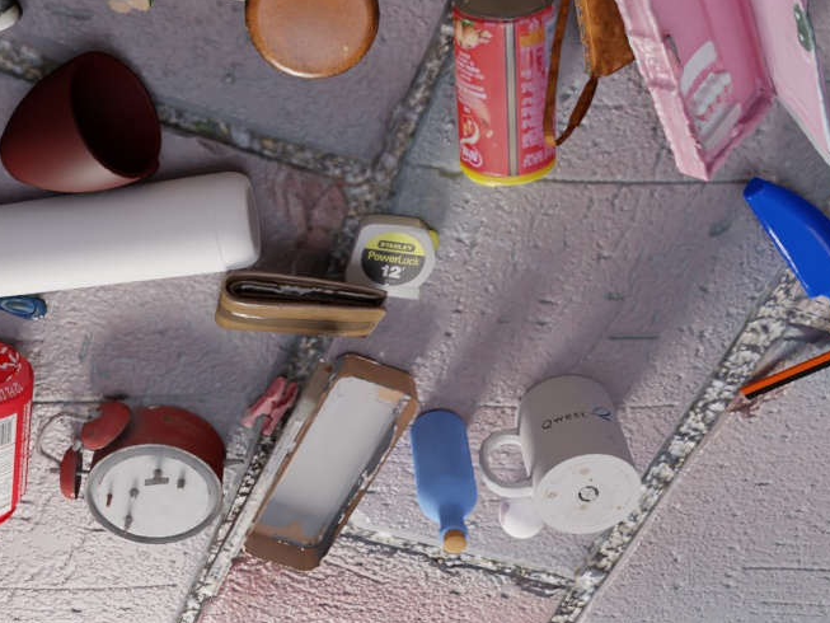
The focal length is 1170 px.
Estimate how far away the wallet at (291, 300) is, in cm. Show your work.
Edges: (218, 297), (386, 311)
Physical span ≈ 12.4 cm
Span in pixels = √((386 - 218)² + (311 - 297)²) = 169 px
Distance = focal length × physical span / span in pixels = 1170 × 12.4 / 169 = 85.8 cm
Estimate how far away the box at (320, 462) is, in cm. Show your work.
Edges: (382, 363), (268, 562)
Physical span ≈ 18.4 cm
Span in pixels = √((382 - 268)² + (562 - 363)²) = 229 px
Distance = focal length × physical span / span in pixels = 1170 × 18.4 / 229 = 94.0 cm
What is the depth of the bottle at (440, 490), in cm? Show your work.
Edges: (433, 409), (458, 553)
Physical span ≈ 11.6 cm
Span in pixels = √((458 - 433)² + (553 - 409)²) = 146 px
Distance = focal length × physical span / span in pixels = 1170 × 11.6 / 146 = 93.0 cm
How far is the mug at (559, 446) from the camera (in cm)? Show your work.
Edges: (565, 374), (565, 533)
Physical span ≈ 12.7 cm
Span in pixels = 533 - 374 = 159 px
Distance = focal length × physical span / span in pixels = 1170 × 12.7 / 159 = 93.5 cm
